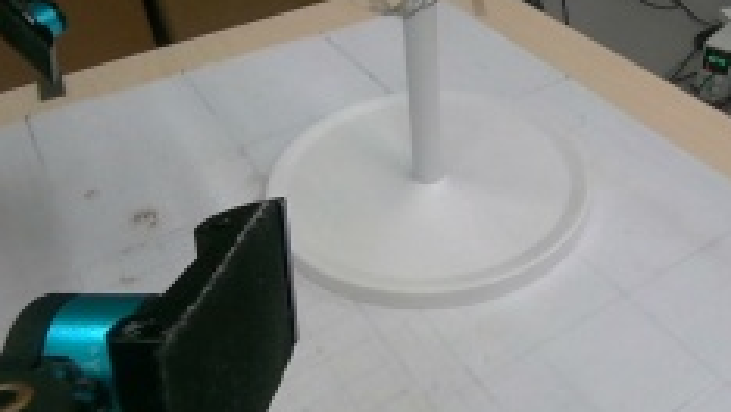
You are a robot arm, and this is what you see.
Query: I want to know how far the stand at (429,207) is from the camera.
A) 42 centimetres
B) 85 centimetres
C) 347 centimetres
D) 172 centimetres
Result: A) 42 centimetres
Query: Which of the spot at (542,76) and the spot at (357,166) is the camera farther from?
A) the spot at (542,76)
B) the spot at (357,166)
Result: A) the spot at (542,76)
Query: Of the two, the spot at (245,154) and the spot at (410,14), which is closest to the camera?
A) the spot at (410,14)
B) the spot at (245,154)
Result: A) the spot at (410,14)
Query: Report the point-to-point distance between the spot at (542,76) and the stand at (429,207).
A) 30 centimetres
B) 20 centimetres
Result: B) 20 centimetres
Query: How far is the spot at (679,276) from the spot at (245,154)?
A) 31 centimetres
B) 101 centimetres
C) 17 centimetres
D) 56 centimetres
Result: A) 31 centimetres
